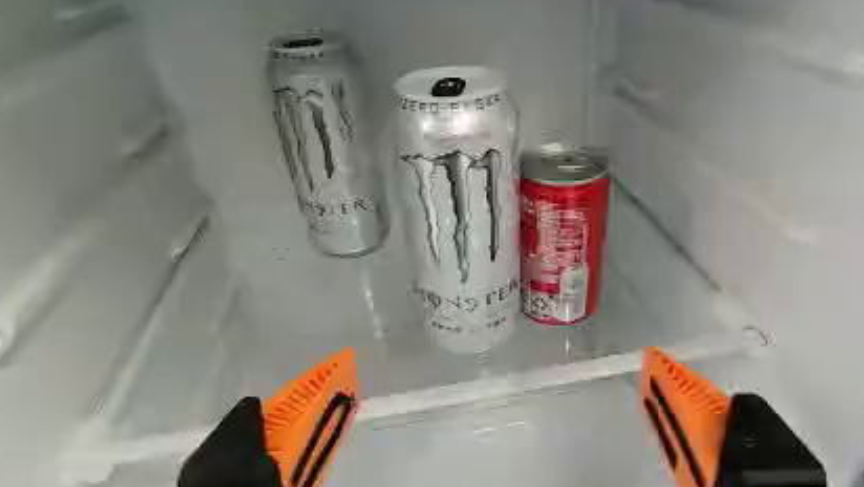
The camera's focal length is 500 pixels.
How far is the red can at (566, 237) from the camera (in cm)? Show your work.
True span ≈ 11.1 cm
Edge pixels: (566, 145), (566, 324)
Apparent span = 324 - 145 = 179 px
Distance = focal length × true span / apparent span = 500 × 11.1 / 179 = 31.0 cm
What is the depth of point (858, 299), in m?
0.23
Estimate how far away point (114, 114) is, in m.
0.33
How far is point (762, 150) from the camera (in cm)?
28.2
